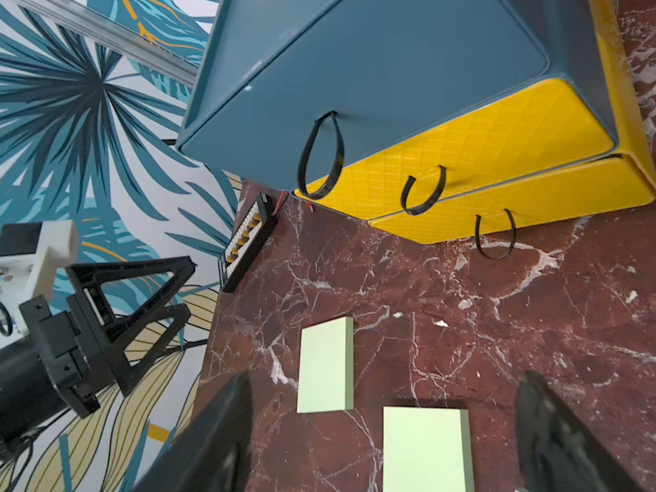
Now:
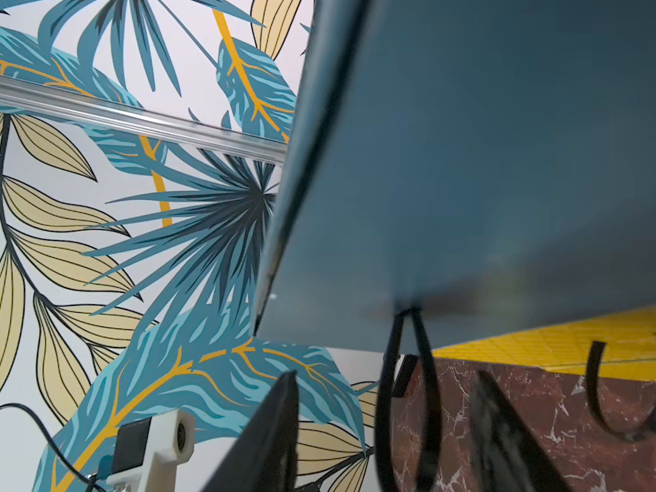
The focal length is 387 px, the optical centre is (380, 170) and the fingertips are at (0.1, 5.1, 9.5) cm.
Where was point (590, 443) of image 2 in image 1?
[385, 290]
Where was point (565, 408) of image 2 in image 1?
[372, 272]
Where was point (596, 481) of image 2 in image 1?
[384, 312]
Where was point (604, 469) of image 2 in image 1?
[390, 303]
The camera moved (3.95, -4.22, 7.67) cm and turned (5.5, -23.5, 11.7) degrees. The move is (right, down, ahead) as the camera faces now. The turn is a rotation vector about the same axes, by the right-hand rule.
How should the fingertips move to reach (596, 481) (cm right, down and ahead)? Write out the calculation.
Same point in image 1: (384, 312)
Lens distortion: small
Without the rotation = (384, 312) rotated by (-5.5, 23.5, -11.7) degrees = (596, 353)
Shift in y = 353 − 481 = -128 px
Pixels from centre = 353 − 170 = 183 px
Depth = (focal length × move down − pixels from centre × move ahead) ÷ shift = (387 × (-4.22) − 183 × 7.67) ÷ (-128) = (-1633.14 − 1403.61) ÷ (-128) = -3036.75 ÷ (-128) = 23.7 cm
Right of the camera ≈ 13.3 cm
Down from the camera ≈ 17.9 cm
From the fingertips = (right, down, depth) − fingertips = (13.3, 17.9, 23.7) − (0.1, 5.1, 9.5) = (13.2, 12.8, 14.2) cm
Between the fingers? no
